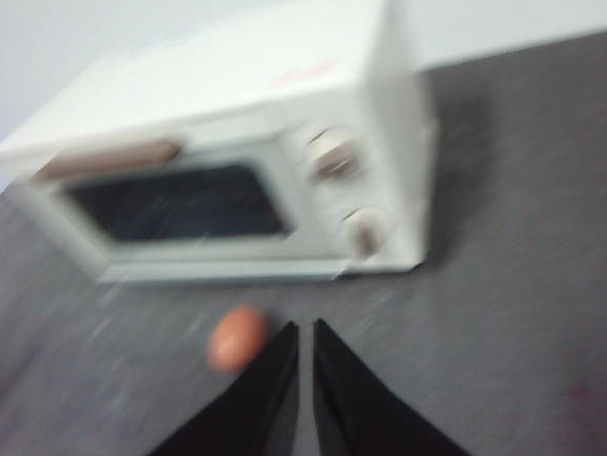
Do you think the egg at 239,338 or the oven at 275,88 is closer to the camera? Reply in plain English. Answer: For the egg at 239,338 versus the oven at 275,88, closer to the camera is the oven.
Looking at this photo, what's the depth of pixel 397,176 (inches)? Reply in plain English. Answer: From where the picture was taken, pixel 397,176 is about 13.3 inches away.
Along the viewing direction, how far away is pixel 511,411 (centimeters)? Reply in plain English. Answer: In this image, the depth of pixel 511,411 is roughly 31.0 centimeters.
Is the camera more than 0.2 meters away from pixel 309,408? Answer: Yes
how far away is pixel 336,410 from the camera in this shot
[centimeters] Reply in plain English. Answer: The depth of pixel 336,410 is 8.3 centimeters.
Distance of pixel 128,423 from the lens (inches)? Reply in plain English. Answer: The distance from the camera to pixel 128,423 is 16.1 inches.
